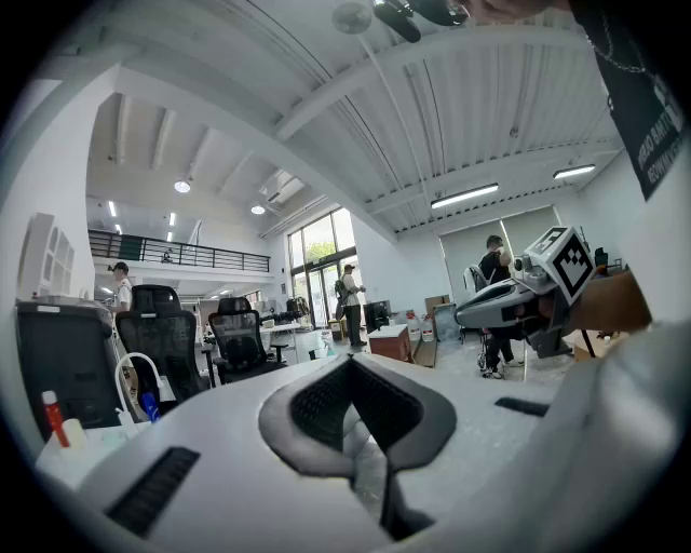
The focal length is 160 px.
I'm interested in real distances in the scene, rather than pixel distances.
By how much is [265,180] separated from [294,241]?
274.4 cm

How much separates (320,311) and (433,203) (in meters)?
5.062

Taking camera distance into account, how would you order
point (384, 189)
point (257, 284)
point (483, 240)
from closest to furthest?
1. point (384, 189)
2. point (483, 240)
3. point (257, 284)

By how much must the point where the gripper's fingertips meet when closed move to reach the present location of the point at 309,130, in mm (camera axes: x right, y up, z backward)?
(-378, 1491, -1180)

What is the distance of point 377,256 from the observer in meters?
4.813

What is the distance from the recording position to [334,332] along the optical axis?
14.127 feet

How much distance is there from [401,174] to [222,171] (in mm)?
6099

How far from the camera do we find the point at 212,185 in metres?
4.833

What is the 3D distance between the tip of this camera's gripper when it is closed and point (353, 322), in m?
3.337

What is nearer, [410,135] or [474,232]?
[410,135]

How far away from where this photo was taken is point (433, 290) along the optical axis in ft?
13.113

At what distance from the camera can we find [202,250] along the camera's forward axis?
16.205 ft

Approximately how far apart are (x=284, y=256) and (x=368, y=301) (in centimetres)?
414.2

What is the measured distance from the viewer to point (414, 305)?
4202mm

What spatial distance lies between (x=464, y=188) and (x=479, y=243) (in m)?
1.903

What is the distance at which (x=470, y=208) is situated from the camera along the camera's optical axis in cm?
339.4

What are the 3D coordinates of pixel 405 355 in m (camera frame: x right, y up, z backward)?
(0.796, -1.103, -2.009)

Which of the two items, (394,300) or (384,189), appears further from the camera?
(394,300)

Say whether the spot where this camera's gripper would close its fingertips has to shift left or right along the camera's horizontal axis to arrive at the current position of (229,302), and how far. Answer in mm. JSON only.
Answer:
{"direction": "left", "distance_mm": 1209}

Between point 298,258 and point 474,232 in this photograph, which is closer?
point 474,232

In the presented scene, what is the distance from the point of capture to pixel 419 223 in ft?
13.169

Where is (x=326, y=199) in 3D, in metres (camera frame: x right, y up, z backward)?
(-0.727, 2.750, -5.621)

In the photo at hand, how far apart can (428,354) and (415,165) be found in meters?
3.047

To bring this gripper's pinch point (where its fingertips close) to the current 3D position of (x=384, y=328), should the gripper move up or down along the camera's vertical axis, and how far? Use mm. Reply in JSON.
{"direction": "down", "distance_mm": 758}

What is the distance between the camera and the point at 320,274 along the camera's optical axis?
6149mm

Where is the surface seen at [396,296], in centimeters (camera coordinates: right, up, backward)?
(141.0, -61.7, -445.3)

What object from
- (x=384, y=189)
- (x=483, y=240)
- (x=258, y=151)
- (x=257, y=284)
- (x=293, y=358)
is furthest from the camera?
(x=257, y=284)
